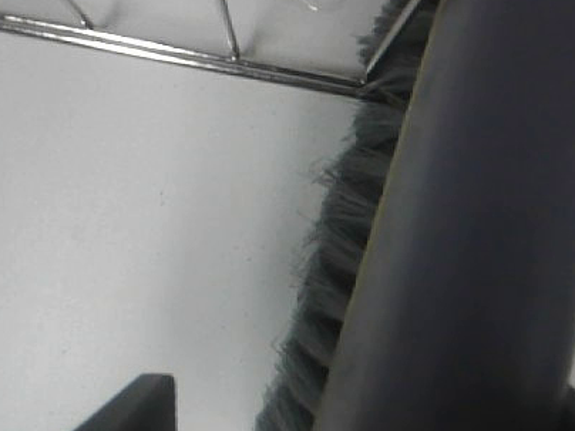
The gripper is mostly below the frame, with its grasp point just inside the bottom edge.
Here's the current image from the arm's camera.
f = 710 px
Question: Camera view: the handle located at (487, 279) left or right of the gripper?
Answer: Right

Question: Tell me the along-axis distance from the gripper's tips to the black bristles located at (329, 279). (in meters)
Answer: 0.078 meters

